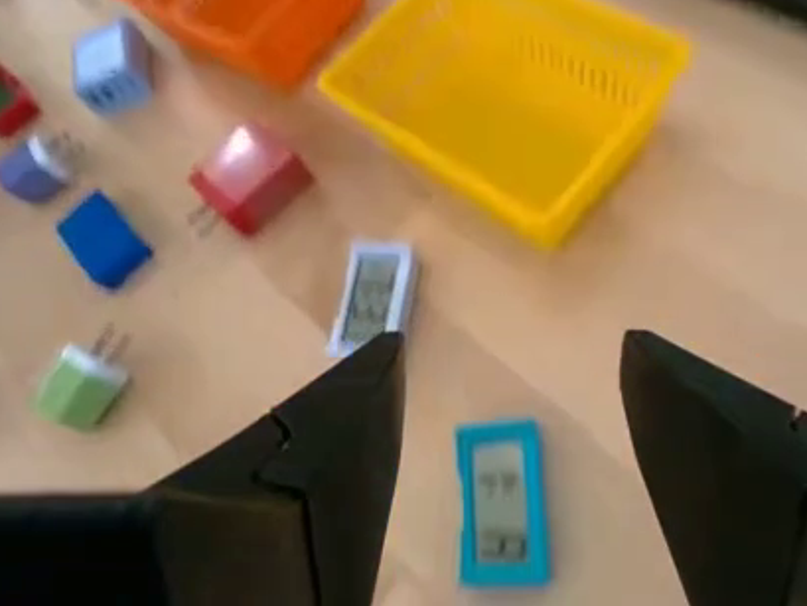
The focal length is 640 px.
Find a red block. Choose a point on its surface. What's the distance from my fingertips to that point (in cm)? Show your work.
Where the fingertips would meet: pixel (523, 360), depth ≈ 10.9 cm
Red block: pixel (245, 176), depth ≈ 35.5 cm
Ahead = object depth - fingertip depth = 35.5 - 10.9 = 24.6 cm
Right of the fingertips ≈ -13.0 cm
Down from the fingertips ≈ -6.0 cm
Straight-line distance = sqrt(ahead^2 + right^2 + down^2) = sqrt(24.6^2 + (-13.0)^2 + (-6.0)^2) = 28.5 cm
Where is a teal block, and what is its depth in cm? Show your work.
Position in the image: (496, 496)
Opposite edges: (461, 505), (546, 503)
Size in pixels = sqrt((546 - 461)^2 + (505 - 503)^2) = 85 px
Physical size ≈ 3.5 cm
Depth = focal length * physical size / size in pixels = 640 * 3.5 / 85 = 26.4 cm
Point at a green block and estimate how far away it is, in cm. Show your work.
Position in the image: (83, 385)
Opposite edges: (63, 424), (97, 355)
Size in pixels = sqrt((97 - 63)^2 + (424 - 355)^2) = 77 px
Physical size ≈ 3.7 cm
Depth = focal length * physical size / size in pixels = 640 * 3.7 / 77 = 30.8 cm
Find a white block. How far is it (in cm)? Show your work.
Position in the image: (366, 295)
Opposite edges: (342, 294), (411, 310)
Size in pixels = sqrt((411 - 342)^2 + (310 - 294)^2) = 71 px
Physical size ≈ 3.7 cm
Depth = focal length * physical size / size in pixels = 640 * 3.7 / 71 = 33.4 cm
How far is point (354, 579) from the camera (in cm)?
7.4
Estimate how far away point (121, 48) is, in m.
0.44
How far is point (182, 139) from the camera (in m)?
0.42
